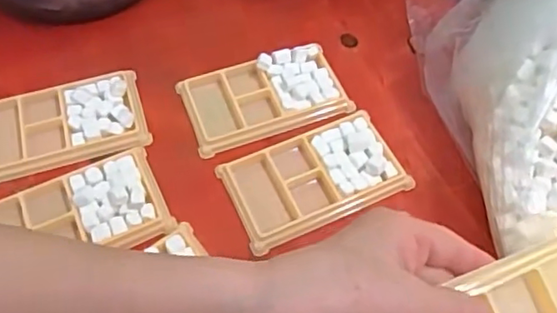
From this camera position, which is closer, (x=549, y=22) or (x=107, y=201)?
(x=549, y=22)

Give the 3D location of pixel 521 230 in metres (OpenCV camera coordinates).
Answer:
(0.162, 0.048, 0.397)

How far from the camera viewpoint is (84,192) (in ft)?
1.45

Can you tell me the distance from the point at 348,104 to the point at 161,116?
164 millimetres

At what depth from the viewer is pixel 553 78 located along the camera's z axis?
393mm

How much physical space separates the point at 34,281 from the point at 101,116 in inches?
9.01

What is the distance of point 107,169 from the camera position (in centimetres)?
45.9

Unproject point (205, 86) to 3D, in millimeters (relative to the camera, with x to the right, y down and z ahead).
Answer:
(-66, -64, 514)

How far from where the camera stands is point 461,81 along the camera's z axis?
463mm

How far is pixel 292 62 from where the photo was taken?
51.6 centimetres

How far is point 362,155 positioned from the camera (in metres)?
0.47

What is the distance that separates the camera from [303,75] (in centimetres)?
51.4

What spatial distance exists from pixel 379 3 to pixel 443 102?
0.427 feet

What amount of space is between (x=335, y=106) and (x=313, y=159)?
5.6cm

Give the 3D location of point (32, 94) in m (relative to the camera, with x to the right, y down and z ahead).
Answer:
(-0.214, -0.055, 0.493)

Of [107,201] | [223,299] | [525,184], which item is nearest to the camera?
[223,299]

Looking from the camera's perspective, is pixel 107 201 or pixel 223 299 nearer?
pixel 223 299

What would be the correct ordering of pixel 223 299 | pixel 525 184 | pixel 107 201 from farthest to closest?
pixel 107 201 → pixel 525 184 → pixel 223 299

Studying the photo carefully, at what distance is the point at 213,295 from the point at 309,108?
0.25 m

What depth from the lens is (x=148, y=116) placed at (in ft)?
1.66

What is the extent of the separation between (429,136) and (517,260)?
17.1 cm

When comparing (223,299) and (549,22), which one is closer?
(223,299)

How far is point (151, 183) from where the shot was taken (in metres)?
0.46
